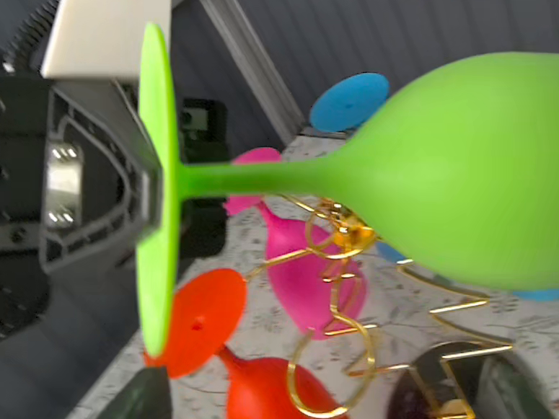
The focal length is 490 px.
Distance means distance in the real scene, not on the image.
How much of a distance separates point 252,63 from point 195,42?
0.128 meters

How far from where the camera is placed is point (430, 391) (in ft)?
1.735

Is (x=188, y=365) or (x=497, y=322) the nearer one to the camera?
(x=188, y=365)

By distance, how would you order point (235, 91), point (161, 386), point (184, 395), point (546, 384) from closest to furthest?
point (161, 386) < point (546, 384) < point (184, 395) < point (235, 91)

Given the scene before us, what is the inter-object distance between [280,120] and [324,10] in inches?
12.90

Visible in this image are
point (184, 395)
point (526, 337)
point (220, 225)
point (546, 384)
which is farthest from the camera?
point (184, 395)

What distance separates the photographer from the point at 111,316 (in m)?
0.917

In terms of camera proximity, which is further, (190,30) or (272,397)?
(190,30)

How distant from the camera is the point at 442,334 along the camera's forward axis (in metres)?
0.584

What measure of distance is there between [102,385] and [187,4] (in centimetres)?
62.0

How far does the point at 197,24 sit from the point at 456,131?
0.868m

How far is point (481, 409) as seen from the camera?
3.93 inches

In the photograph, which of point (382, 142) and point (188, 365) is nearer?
point (382, 142)

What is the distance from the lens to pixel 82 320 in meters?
0.887

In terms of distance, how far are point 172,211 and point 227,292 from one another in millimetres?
225

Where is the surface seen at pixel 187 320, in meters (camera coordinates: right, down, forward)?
(-0.059, 0.065, 0.348)

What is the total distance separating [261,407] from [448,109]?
276 millimetres

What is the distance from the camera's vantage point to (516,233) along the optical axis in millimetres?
135

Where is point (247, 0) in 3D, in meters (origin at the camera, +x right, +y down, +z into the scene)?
(-0.060, -0.378, 0.895)

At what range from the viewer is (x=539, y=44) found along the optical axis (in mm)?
578

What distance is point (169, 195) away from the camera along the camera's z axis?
12.6 centimetres

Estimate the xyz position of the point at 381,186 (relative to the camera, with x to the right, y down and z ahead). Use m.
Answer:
(0.031, -0.007, 0.145)

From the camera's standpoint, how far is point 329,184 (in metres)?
0.150
